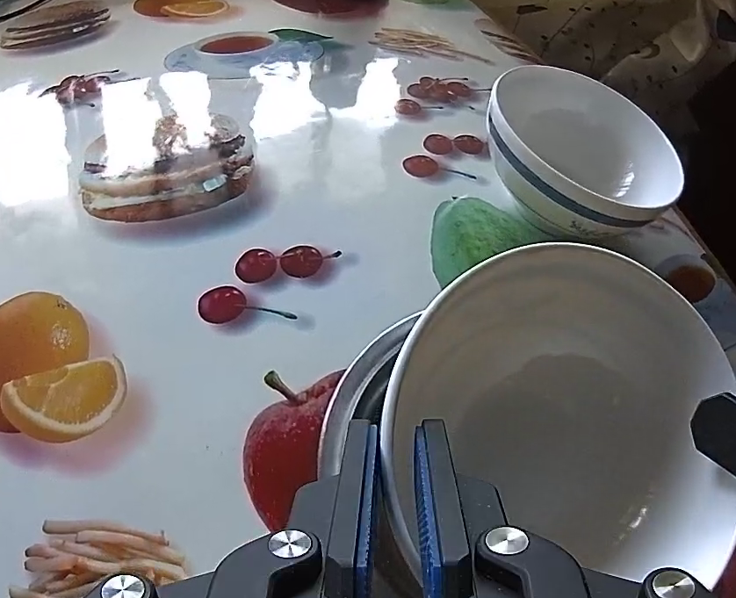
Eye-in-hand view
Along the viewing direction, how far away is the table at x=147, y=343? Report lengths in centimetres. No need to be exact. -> 21 cm
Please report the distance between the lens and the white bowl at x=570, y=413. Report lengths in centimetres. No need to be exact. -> 15 cm
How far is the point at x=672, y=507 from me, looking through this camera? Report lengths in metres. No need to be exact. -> 0.14 m
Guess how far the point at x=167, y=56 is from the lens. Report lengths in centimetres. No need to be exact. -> 32 cm
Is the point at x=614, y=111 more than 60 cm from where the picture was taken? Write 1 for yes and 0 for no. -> 0
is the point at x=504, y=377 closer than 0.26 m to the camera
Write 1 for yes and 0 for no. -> 1
